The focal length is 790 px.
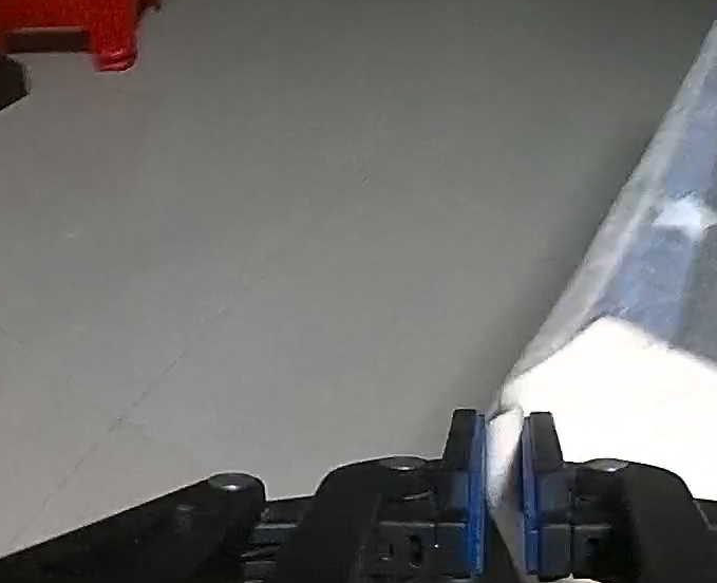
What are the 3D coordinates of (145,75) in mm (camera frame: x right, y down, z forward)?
(-490, -469, 1667)

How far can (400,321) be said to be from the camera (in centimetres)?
117.0

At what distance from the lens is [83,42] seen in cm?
170.8

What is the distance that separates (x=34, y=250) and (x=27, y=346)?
21.3cm

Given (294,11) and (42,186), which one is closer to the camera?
(42,186)

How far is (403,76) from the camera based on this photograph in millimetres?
1726

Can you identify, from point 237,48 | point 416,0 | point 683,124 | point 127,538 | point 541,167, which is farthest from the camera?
point 416,0

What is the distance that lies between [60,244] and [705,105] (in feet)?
3.70

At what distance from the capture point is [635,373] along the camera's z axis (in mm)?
187

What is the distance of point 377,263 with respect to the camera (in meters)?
1.26

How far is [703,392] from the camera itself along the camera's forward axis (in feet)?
0.59

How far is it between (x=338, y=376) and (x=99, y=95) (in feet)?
2.97

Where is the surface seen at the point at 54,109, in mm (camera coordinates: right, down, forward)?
(-658, -369, 1550)

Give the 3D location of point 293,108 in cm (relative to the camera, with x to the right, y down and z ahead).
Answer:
(-14.2, -37.5, 159.6)

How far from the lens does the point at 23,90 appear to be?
1.57m

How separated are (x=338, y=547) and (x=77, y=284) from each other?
3.900 ft

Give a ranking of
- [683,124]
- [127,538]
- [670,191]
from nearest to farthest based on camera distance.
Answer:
[127,538] → [670,191] → [683,124]

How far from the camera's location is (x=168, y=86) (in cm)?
163.9

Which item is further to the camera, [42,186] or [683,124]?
[42,186]

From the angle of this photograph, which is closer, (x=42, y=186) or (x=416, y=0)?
(x=42, y=186)

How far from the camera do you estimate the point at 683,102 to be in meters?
0.33

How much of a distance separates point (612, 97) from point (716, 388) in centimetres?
169.5

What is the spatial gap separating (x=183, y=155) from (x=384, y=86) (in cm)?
49.6
